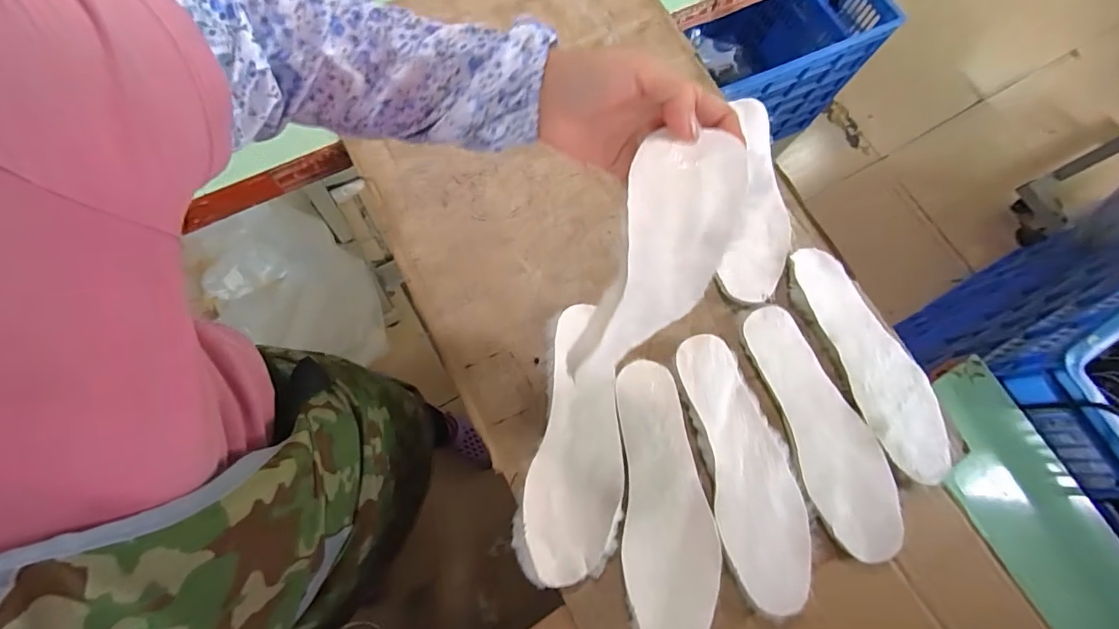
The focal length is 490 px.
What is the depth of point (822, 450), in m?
0.521
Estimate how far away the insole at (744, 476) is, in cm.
49.9
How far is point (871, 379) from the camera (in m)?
0.540
